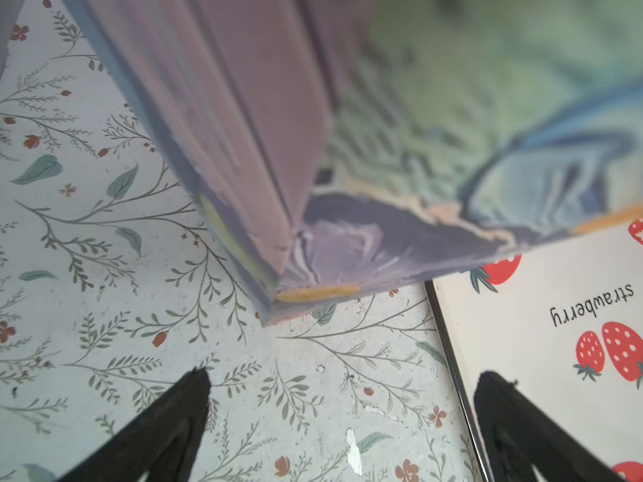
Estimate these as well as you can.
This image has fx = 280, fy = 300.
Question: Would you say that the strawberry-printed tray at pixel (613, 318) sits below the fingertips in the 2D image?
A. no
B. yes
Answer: A

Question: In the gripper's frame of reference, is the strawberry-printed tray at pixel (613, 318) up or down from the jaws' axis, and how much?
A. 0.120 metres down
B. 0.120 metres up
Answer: A

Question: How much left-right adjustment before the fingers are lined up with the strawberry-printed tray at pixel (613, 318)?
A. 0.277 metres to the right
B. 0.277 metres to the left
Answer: A

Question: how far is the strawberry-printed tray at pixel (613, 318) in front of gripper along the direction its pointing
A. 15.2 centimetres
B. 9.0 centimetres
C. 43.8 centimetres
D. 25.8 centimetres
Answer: A

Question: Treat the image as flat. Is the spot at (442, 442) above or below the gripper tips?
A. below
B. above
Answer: A

